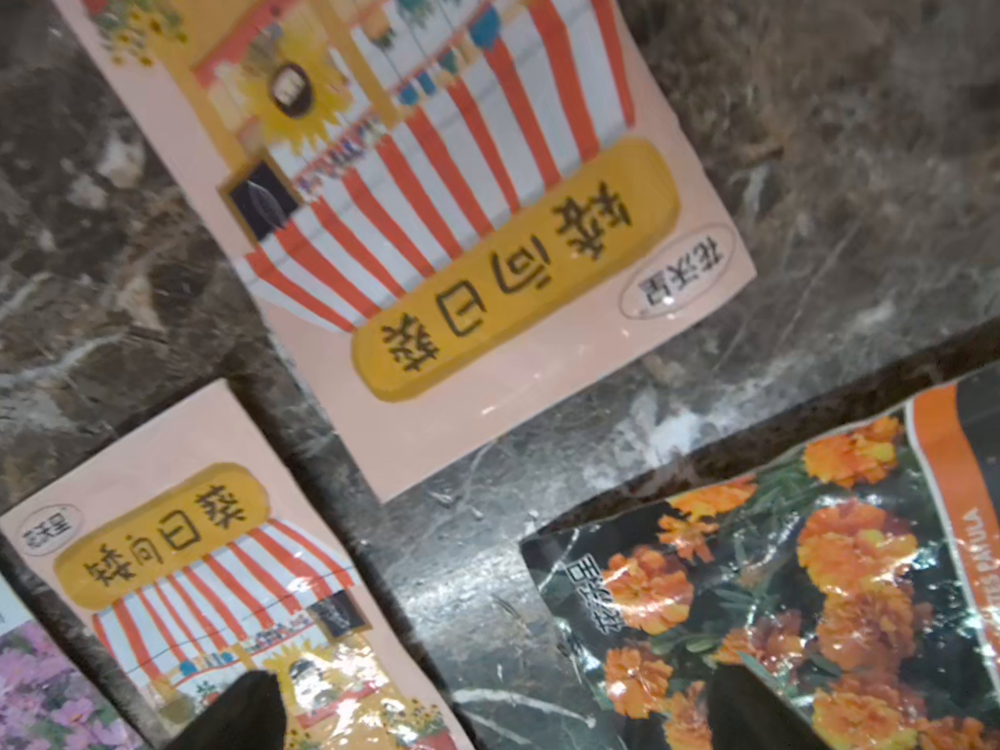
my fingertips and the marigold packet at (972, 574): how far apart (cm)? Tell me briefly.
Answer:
The marigold packet at (972, 574) is located 13.3cm from the end effector's fingertips.
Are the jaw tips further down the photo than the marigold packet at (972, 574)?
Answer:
Yes.
